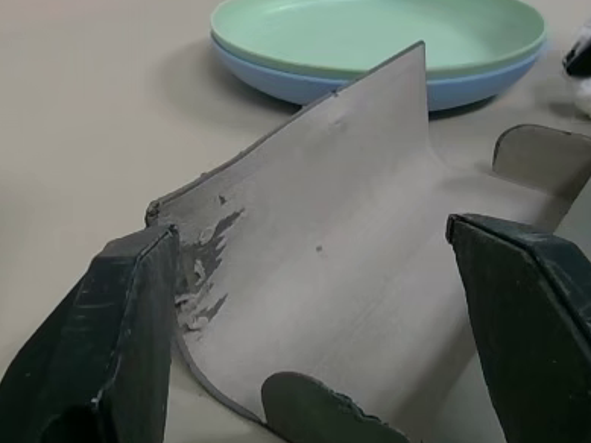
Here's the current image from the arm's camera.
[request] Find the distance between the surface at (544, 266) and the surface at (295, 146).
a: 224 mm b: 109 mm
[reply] b
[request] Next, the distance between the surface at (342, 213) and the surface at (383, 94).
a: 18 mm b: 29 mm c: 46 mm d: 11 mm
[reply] c
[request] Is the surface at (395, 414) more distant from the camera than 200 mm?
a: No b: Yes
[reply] a
